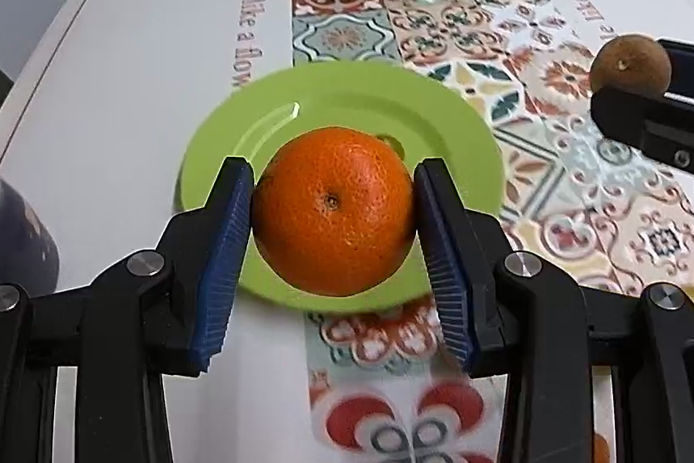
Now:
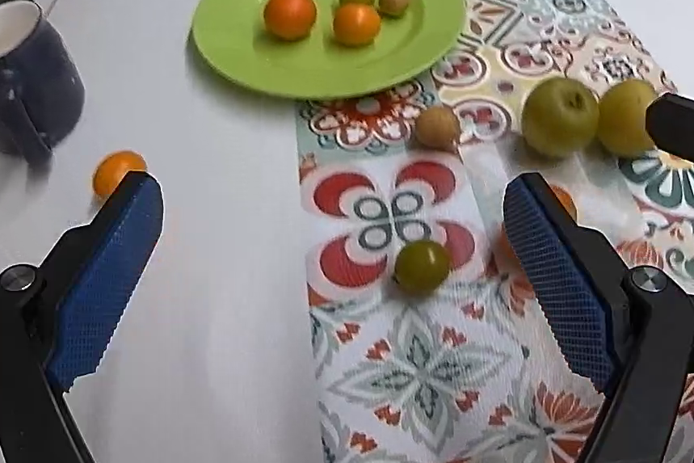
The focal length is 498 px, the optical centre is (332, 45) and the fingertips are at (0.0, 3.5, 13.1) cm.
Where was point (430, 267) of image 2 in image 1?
out of view
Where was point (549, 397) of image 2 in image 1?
out of view
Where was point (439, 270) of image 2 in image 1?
out of view
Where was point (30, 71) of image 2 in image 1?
out of view
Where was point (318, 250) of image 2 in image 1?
out of view
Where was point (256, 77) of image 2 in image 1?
[258, 274]
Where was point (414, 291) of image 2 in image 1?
out of view
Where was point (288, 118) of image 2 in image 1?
[296, 322]
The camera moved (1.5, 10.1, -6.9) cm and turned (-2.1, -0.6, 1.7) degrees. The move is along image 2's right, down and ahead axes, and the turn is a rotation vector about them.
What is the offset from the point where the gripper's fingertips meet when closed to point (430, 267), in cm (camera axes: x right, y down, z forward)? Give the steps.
In image 1: out of view, so can't triangulate
Depth ≈ 21.5 cm
Right of the camera ≈ 4.6 cm
Down from the camera ≈ 10.5 cm
Offset = (right, down, depth) - fingertips = (4.6, 10.5, 21.5) - (0.0, 3.5, 13.1) = (4.6, 7.0, 8.4) cm
Is that point where the fingertips would close? no
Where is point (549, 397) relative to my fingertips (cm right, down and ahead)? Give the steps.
In image 1: out of view, so can't triangulate
Depth ≈ 17.1 cm
Right of the camera ≈ 10.0 cm
Down from the camera ≈ 16.3 cm
Offset = (right, down, depth) - fingertips = (10.0, 16.3, 17.1) - (0.0, 3.5, 13.1) = (10.0, 12.8, 4.0) cm
Is that point where the fingertips would close? no
